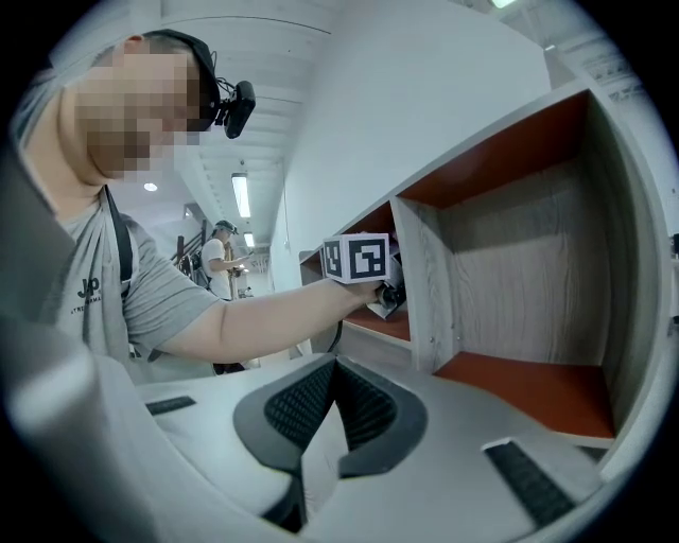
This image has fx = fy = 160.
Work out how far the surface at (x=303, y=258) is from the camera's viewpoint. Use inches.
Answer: 29.6 in.
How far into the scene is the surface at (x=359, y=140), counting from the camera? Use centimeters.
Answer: The camera is 47.5 cm from the surface at (x=359, y=140).
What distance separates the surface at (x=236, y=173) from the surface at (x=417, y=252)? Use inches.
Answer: Best guess: 85.7 in.
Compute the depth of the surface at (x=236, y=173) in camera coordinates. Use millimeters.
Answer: Looks like 1517 mm.
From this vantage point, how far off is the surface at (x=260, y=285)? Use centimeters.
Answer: That's 406.9 cm.
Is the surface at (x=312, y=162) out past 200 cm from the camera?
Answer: No.
